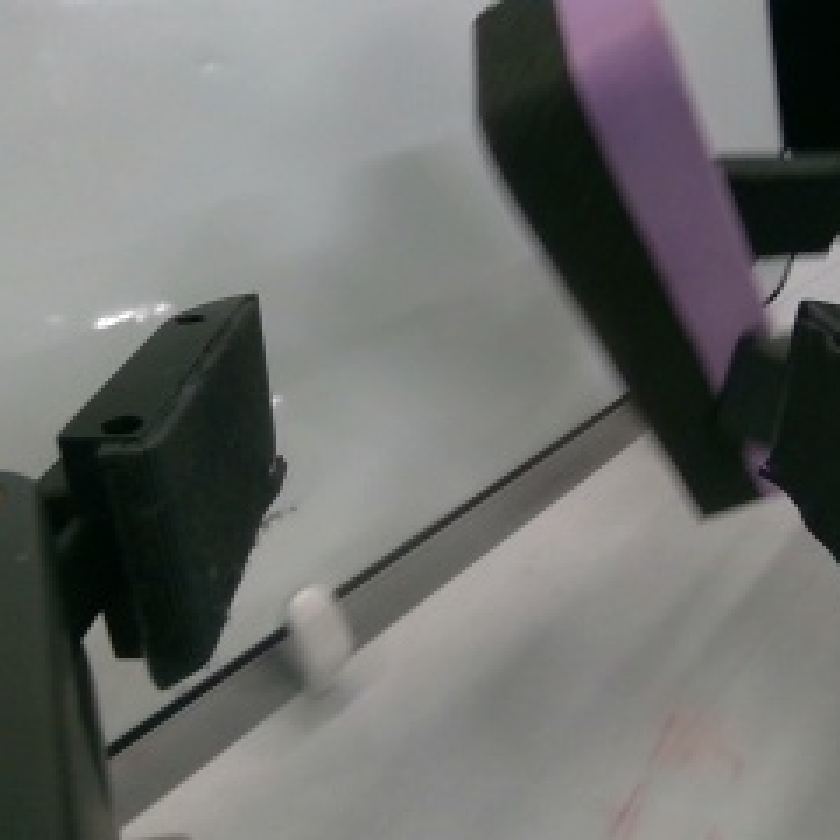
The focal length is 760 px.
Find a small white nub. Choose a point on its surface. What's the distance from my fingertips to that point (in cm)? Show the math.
Where the fingertips would meet: at (513, 387), depth ≈ 10.8 cm
Small white nub: at (323, 638), depth ≈ 18.3 cm
Forward = object depth - fingertip depth = 18.3 - 10.8 = 7.5 cm
Right of the fingertips ≈ -4.2 cm
Down from the fingertips ≈ 5.7 cm
Total distance = sqrt(forward^2 + right^2 + down^2) = sqrt(7.5^2 + (-4.2)^2 + 5.7^2) = 10.3 cm
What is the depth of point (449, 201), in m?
0.205
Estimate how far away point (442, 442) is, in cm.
21.2
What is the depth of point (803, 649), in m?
0.253
